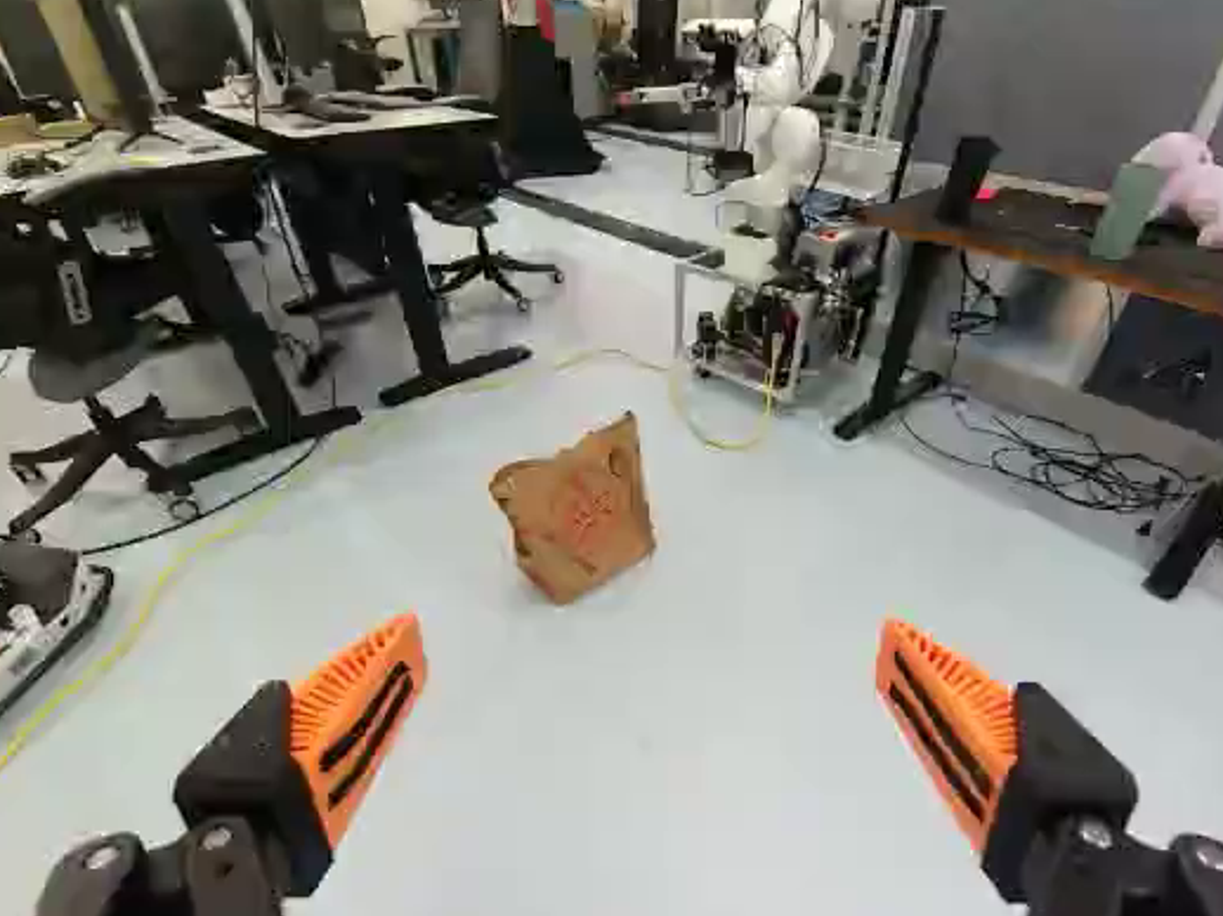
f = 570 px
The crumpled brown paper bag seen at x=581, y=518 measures 0.33 metres across.
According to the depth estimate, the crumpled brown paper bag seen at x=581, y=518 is 1.26 metres from the camera.
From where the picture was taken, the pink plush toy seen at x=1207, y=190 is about 1.20 metres away.
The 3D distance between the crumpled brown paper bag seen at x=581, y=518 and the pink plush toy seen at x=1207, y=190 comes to 1.55 metres.
